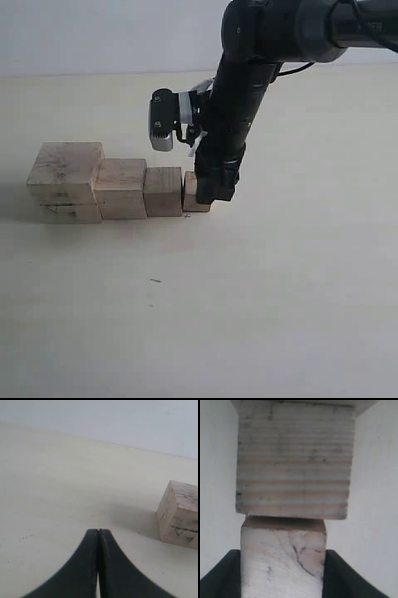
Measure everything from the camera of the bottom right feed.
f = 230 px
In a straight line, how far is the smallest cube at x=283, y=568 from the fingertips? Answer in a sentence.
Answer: Distance is 2.8 cm.
